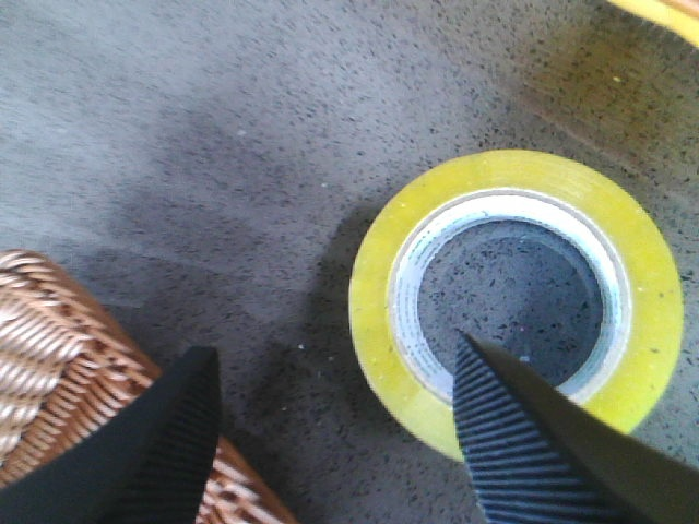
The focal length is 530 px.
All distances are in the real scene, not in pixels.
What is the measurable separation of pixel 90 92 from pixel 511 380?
34.9cm

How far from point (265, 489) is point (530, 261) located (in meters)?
0.148

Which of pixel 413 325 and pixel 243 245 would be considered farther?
pixel 243 245

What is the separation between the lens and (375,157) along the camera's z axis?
27.7 cm

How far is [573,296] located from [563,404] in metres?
0.161

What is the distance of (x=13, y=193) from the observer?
1.206ft

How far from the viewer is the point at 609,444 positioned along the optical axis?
7.5cm

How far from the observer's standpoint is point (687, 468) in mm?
70

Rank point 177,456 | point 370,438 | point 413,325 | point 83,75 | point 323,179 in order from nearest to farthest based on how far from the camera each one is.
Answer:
point 177,456
point 413,325
point 370,438
point 323,179
point 83,75

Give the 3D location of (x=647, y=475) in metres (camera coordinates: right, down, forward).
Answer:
(0.037, 0.030, 0.068)

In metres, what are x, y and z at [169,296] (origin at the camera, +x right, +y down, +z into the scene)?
(-0.103, 0.034, 0.308)

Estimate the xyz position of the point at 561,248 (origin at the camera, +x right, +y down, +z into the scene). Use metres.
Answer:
(0.094, 0.005, 0.238)

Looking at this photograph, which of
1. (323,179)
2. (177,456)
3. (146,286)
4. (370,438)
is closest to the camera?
(177,456)

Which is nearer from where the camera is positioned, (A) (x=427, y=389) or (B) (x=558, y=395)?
(B) (x=558, y=395)

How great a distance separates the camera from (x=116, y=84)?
1.139 ft

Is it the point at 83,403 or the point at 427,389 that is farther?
the point at 83,403

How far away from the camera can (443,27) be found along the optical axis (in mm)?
274

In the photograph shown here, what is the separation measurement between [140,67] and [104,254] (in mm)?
121

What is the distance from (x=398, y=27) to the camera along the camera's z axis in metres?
0.284

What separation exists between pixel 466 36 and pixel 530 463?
0.232 metres

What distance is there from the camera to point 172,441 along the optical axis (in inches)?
3.36

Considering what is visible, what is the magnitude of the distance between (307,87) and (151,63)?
113 mm

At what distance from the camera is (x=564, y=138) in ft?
0.803
